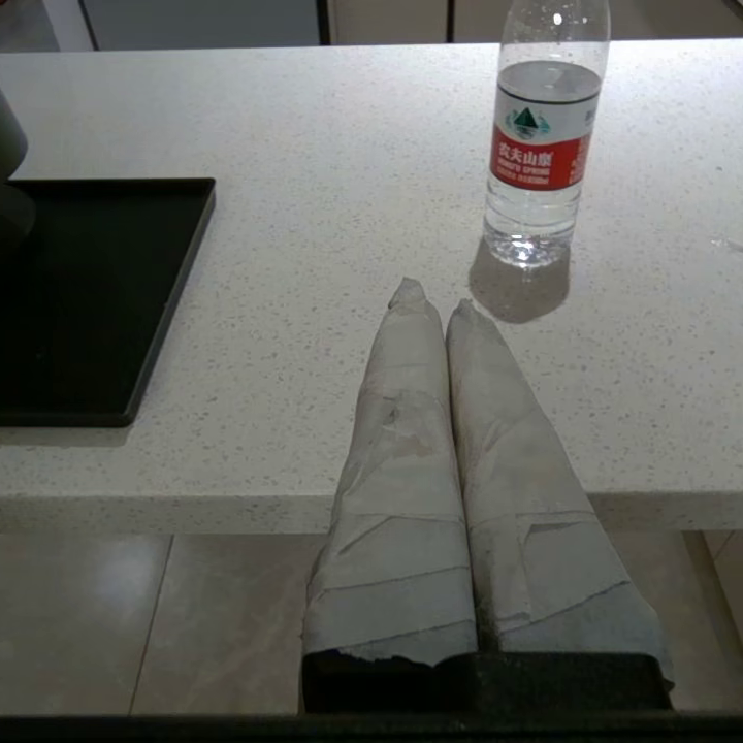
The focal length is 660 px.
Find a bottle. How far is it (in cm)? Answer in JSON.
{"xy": [559, 29], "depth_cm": 35.7}
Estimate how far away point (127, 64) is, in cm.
71.9
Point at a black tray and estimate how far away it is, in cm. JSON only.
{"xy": [32, 352], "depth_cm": 41.0}
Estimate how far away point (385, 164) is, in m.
0.557
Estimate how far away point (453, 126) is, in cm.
59.9
